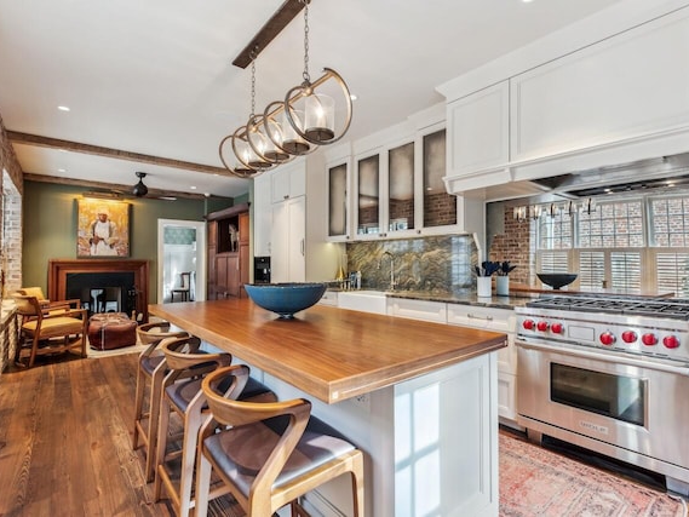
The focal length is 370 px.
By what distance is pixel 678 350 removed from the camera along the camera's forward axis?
1.84 m

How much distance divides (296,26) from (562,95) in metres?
1.68

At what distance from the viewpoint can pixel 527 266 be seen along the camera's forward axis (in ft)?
9.90

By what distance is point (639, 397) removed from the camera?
1985 millimetres

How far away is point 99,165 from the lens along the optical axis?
5.32 meters

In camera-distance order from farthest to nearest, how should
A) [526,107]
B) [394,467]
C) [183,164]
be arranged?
[183,164]
[526,107]
[394,467]

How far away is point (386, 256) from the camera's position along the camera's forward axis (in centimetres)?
425

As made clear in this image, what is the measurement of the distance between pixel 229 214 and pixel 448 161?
465cm

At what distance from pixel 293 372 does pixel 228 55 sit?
2329 mm

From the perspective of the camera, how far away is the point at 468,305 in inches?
108

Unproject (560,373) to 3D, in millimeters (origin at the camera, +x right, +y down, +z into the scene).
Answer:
(1357, 724, 2281)

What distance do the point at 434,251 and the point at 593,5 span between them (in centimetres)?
223

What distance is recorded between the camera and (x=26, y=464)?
2.24m

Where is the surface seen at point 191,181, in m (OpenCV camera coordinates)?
(-2.60, -1.32, 6.31)

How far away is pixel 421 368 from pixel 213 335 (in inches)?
33.8

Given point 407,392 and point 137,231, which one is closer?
point 407,392

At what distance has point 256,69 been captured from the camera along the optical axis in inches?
106

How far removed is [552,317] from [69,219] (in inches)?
293

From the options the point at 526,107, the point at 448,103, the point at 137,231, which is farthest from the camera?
the point at 137,231

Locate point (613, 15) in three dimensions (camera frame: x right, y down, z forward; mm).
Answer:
(1500, -1356, 2017)

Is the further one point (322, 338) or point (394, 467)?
point (322, 338)

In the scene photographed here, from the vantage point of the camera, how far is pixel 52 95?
3.13 meters

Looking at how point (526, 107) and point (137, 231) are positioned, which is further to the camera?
point (137, 231)
